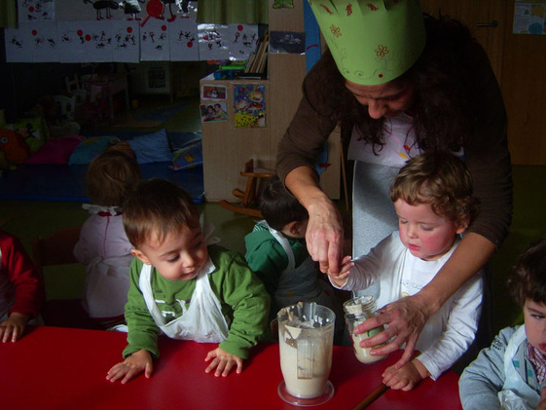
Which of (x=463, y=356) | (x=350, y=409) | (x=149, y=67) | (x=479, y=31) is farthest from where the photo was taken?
(x=149, y=67)

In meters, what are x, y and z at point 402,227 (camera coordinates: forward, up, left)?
(1.39, -0.05, -0.31)

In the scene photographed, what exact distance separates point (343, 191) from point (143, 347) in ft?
11.2

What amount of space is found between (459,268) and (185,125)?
5.91m

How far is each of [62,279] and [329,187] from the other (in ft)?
6.42

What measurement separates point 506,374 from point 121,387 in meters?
0.75

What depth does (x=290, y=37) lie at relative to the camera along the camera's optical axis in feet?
12.9

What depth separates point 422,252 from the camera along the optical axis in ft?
4.48

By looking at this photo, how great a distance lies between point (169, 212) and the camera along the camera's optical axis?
4.28ft

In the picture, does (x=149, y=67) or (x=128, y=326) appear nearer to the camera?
(x=128, y=326)

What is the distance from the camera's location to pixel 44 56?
5.21 meters

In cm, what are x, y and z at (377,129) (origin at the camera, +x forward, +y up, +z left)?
(146, 19, -26)

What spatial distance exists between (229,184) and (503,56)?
2.58 metres

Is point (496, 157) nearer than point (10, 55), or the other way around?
point (496, 157)

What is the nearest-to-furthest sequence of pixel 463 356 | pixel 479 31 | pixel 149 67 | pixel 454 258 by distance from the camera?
pixel 454 258, pixel 463 356, pixel 479 31, pixel 149 67

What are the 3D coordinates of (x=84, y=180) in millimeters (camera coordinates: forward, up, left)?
(4564, 189, 1458)

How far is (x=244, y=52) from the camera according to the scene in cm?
486

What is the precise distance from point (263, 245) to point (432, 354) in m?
0.91

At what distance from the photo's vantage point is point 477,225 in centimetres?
130

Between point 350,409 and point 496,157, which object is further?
point 496,157

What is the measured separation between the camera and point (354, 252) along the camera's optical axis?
5.86 feet

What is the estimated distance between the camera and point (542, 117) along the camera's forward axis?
4994 mm

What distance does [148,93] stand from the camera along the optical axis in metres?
8.62
